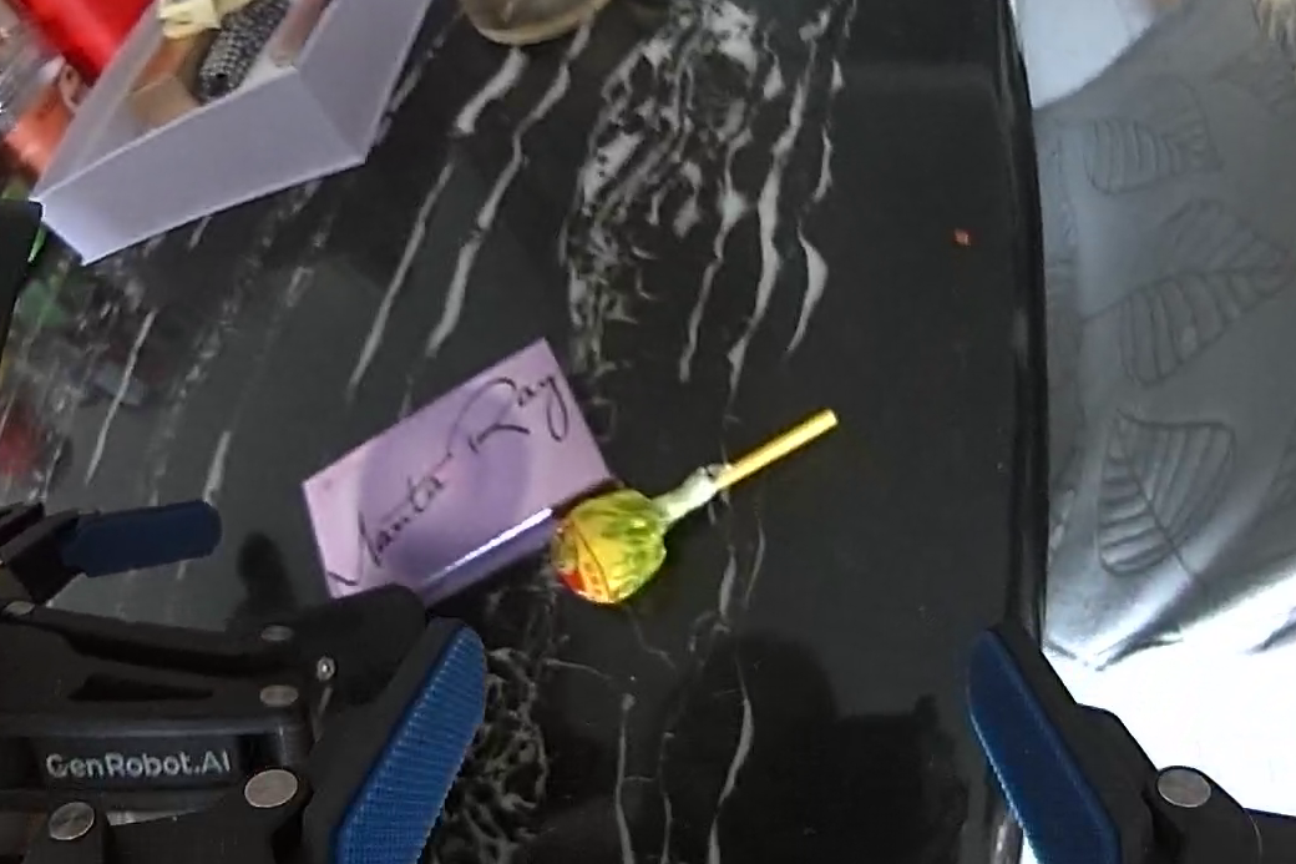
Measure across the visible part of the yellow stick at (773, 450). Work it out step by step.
Physical size ≈ 3.6 cm
Edges: (715, 483), (837, 415)
Size in pixels = √((837 - 715)² + (483 - 415)²) = 140 px
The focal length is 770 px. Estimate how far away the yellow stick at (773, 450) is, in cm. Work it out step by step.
Distance from the camera = focal length · physical size / size in pixels = 770 · 3.6 / 140 = 19.8 cm
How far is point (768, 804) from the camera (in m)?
0.167
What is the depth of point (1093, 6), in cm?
130.2
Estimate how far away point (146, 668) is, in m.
0.100
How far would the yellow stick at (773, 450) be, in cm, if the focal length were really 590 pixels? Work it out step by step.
Distance from the camera = focal length · physical size / size in pixels = 590 · 3.6 / 140 = 15.2 cm
